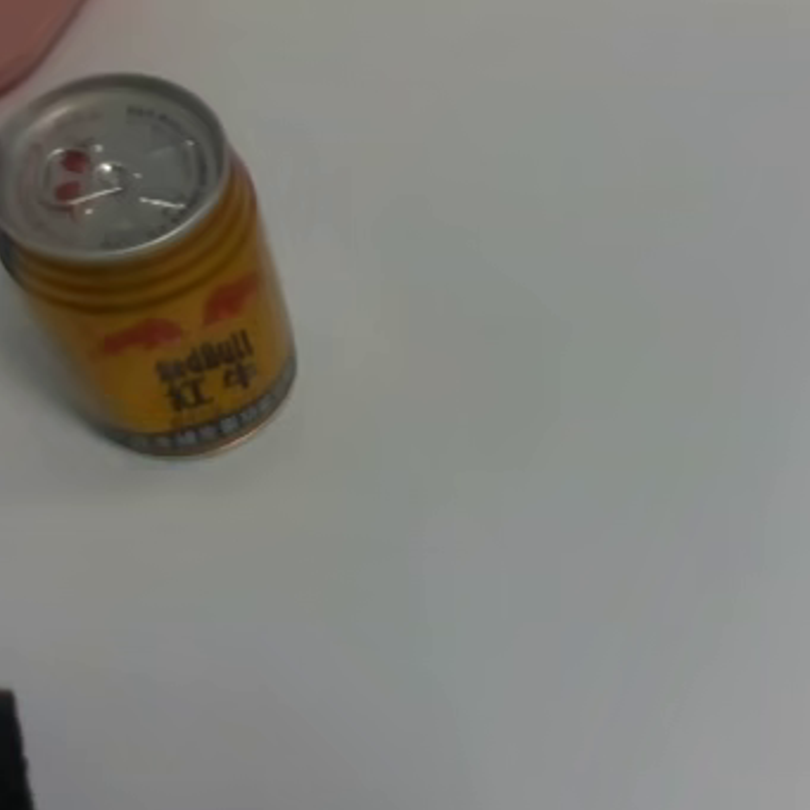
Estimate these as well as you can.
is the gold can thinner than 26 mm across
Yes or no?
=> no
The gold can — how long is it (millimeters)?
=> 106 mm
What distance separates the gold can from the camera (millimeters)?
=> 351 mm
